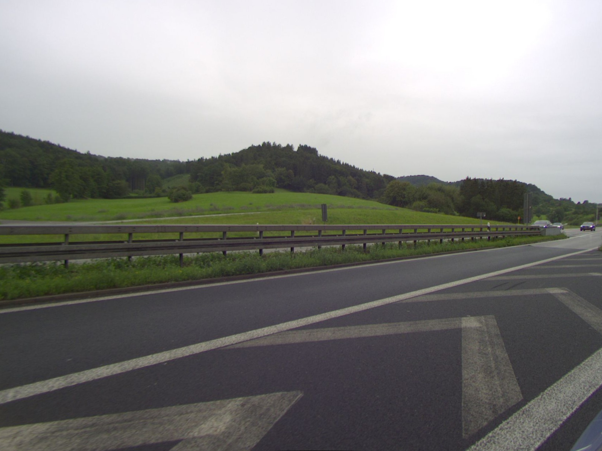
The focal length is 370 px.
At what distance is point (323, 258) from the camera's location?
40.1 feet

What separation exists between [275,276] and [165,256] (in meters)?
3.48

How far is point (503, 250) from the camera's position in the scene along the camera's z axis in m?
18.2

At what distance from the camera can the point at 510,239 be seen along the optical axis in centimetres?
2419

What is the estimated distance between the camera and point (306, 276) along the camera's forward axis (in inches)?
389

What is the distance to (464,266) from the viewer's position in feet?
40.0

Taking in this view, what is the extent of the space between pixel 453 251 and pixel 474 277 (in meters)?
8.74

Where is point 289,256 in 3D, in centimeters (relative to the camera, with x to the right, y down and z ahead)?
(-39, 104, 1283)

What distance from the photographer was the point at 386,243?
16.2 m

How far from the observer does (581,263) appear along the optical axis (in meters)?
13.1

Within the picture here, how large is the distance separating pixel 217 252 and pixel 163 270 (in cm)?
317

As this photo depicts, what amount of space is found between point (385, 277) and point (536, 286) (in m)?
3.48

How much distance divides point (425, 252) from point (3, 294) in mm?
14322

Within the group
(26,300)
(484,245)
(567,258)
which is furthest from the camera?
(484,245)

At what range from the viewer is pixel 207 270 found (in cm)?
958

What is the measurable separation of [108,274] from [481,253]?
15.0 metres

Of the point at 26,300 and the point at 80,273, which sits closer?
the point at 26,300

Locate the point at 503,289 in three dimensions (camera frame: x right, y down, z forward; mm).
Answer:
(4472, 1351, 8045)

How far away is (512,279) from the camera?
9.36 metres

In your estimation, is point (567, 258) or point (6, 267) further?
point (567, 258)

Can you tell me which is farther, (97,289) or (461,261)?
(461,261)

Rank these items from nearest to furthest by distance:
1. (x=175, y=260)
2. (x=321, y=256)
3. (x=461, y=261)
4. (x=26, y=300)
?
1. (x=26, y=300)
2. (x=175, y=260)
3. (x=321, y=256)
4. (x=461, y=261)

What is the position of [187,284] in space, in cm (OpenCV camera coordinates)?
(-269, 135, 902)
